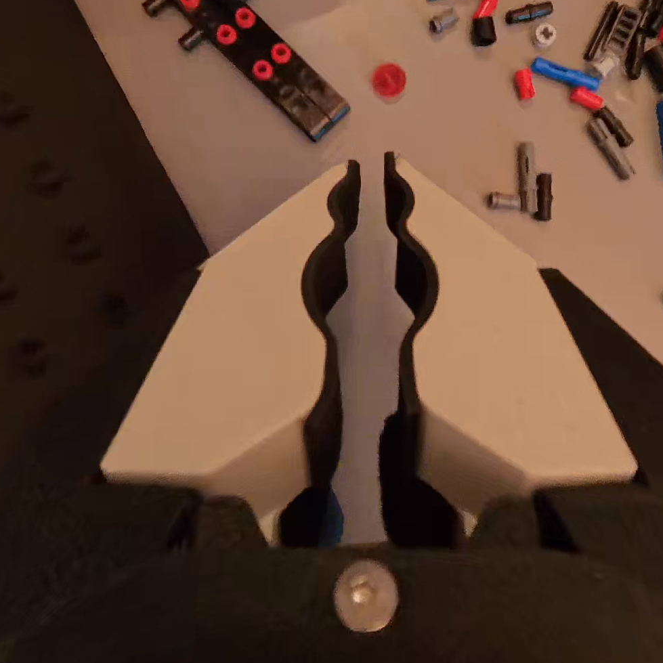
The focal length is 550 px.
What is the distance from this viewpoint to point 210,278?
94 mm

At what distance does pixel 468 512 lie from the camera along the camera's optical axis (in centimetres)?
8.0

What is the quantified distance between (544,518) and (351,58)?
15.4 centimetres

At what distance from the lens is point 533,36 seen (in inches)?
6.69

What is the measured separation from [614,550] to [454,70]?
0.158m

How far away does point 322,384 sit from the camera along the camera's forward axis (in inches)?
3.05

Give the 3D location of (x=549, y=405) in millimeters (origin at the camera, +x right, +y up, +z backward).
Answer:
(29, -9, -73)

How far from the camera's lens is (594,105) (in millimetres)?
169

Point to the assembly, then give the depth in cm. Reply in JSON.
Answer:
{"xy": [243, 53], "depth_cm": 16.3}

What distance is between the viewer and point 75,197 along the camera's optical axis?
6.03 inches

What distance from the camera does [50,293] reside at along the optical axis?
15.5 centimetres

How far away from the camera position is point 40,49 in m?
0.150

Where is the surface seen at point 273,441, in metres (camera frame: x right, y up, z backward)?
(-0.006, -0.012, -0.072)
